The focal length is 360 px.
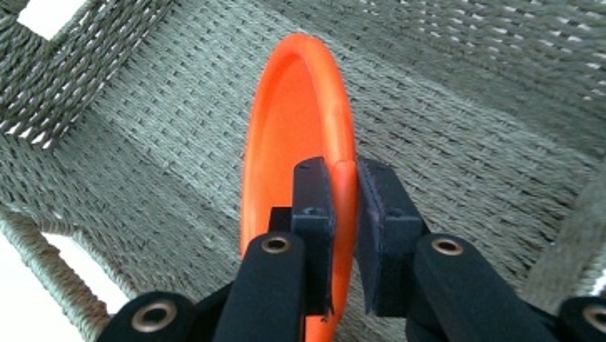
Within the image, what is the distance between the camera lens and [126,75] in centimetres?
34.2

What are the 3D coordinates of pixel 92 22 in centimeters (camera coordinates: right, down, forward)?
(-17.7, -12.5, 30.0)

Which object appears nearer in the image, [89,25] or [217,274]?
[217,274]

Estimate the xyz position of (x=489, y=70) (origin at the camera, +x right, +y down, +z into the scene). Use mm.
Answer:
(132, -71, 253)

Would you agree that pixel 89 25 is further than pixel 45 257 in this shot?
Yes

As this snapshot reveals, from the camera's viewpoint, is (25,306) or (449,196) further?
(25,306)

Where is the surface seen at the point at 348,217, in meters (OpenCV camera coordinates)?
(0.011, 0.011, 0.090)

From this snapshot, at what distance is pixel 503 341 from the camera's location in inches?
1.86

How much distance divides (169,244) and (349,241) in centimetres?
22.7

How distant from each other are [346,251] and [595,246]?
141 mm

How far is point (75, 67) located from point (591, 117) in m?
0.394

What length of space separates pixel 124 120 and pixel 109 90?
0.040 m

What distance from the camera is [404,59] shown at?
0.274 metres

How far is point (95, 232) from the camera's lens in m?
0.243

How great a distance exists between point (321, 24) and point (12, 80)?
9.80 inches

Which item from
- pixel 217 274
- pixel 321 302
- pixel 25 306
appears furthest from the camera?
pixel 25 306

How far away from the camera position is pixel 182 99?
318 mm

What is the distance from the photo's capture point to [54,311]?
0.976 feet

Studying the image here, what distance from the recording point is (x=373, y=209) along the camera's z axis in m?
0.079

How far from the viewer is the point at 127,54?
34.1 cm

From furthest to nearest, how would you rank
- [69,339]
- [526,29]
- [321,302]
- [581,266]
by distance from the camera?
[69,339], [526,29], [581,266], [321,302]

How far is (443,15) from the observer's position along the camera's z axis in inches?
9.34

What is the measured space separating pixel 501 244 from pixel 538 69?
0.370ft
